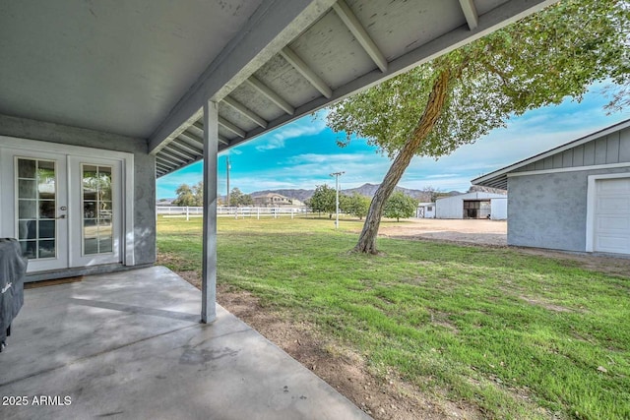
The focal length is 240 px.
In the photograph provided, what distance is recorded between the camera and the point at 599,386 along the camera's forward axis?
1.62 metres

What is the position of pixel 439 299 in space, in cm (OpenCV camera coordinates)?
(164, 118, 320)

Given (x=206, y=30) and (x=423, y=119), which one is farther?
(x=423, y=119)

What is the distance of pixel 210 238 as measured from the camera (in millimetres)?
2428

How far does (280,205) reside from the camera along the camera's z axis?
51.5 meters

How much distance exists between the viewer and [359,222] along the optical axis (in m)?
19.7

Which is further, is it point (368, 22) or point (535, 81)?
point (535, 81)

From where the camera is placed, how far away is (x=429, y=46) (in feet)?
5.48

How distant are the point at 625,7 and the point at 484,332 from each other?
539cm

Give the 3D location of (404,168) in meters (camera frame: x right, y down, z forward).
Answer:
(2.38, -1.11, 6.48)

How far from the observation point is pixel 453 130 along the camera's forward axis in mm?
7496

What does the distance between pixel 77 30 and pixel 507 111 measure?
828 centimetres

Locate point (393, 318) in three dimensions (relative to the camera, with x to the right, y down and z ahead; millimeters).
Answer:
(847, 1172, 2621)

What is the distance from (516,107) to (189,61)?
7.14 m

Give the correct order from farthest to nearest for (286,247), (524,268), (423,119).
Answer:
(286,247) → (423,119) → (524,268)

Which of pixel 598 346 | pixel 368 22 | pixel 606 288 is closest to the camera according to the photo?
pixel 368 22

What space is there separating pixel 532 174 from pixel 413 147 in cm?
418

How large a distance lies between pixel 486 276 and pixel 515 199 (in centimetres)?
492

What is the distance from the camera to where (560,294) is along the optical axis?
3383 millimetres

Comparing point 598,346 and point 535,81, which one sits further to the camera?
point 535,81

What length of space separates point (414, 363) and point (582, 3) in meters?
5.77

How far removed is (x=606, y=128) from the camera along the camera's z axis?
5875 millimetres

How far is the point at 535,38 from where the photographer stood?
4.25 meters
